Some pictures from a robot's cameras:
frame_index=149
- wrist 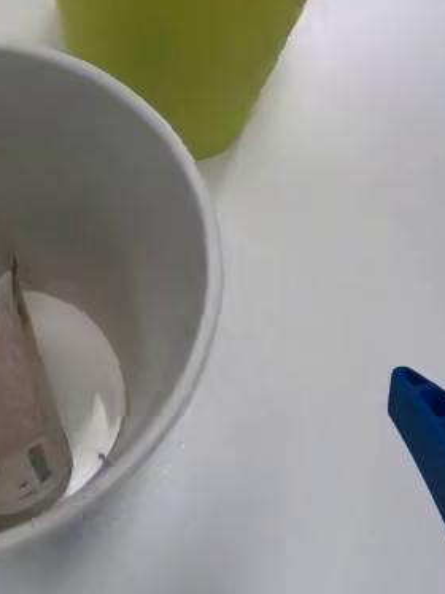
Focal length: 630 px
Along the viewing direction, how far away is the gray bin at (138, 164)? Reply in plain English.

From where the picture was taken, the gray bin at (138, 164) is about 27 cm away.

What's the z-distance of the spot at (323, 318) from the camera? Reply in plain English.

The z-distance from the camera to the spot at (323, 318) is 48 cm.

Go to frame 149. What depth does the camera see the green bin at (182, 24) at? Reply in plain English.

The photo places the green bin at (182, 24) at a depth of 35 cm.

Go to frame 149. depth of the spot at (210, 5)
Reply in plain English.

The spot at (210, 5) sits 33 cm from the camera.

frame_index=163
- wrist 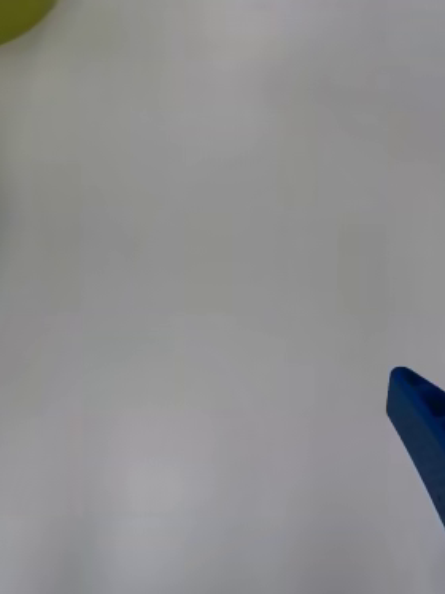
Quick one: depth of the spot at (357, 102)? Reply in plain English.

The spot at (357, 102) is at a depth of 47 cm.

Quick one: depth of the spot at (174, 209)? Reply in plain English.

The depth at the spot at (174, 209) is 42 cm.

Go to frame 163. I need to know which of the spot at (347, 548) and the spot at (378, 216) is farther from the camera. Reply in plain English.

Of the pair the spot at (347, 548) and the spot at (378, 216), the one farther out is the spot at (378, 216).

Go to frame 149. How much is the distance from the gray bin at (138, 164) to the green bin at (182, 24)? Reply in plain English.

The vector from the gray bin at (138, 164) to the green bin at (182, 24) has a length of 13 cm.

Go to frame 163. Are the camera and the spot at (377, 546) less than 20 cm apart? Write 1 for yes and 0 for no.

0

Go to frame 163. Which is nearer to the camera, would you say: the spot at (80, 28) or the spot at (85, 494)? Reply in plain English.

For the spot at (80, 28) versus the spot at (85, 494), closer to the camera is the spot at (85, 494).

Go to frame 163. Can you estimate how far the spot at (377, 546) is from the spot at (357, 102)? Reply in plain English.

The segment joining the spot at (357, 102) and the spot at (377, 546) has a length of 30 cm.

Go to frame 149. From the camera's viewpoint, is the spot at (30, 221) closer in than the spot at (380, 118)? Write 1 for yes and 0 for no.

1

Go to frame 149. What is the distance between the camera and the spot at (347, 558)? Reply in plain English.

The spot at (347, 558) sits 42 cm from the camera.

